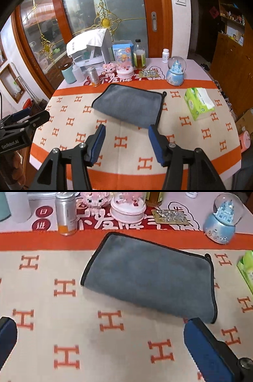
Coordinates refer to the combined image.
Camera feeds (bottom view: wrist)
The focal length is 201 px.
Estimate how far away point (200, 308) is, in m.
0.374
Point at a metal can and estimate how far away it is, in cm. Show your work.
Position in the image: (66, 213)
Edge pixels: (55, 213), (76, 211)
Size in the image = sqrt((76 - 55)^2 + (213 - 211)^2) = 21 px
Actual size ≈ 5.2 cm
Depth = focal length * actual size / size in the image = 201 * 5.2 / 21 = 49.8 cm
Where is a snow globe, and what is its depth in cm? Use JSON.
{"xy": [223, 221], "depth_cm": 49.0}
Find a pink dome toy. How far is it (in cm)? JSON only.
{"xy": [128, 194], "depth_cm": 54.1}
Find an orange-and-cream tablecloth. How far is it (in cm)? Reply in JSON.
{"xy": [66, 354], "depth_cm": 33.3}
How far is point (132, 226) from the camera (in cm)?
56.7
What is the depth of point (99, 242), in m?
0.519
